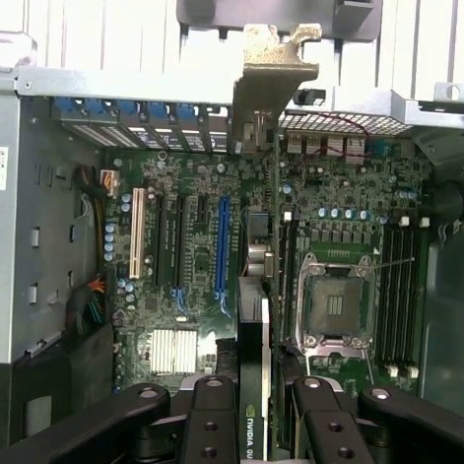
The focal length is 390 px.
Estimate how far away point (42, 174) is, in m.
0.263
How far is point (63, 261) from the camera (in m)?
0.306
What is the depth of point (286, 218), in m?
0.368
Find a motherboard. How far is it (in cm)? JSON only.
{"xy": [324, 223], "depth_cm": 38.2}
